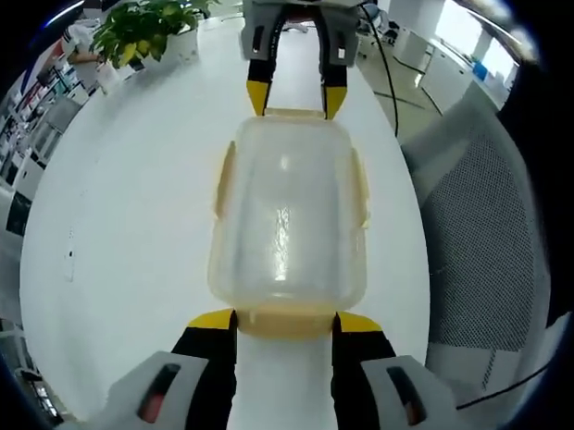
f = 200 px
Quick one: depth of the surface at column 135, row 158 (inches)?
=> 10 in
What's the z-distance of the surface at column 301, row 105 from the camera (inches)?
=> 12 in
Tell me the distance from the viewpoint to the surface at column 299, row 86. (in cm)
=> 33 cm
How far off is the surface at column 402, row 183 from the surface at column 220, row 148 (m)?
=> 0.27 m
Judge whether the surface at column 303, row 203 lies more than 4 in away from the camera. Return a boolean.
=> true
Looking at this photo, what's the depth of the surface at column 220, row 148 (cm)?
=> 26 cm
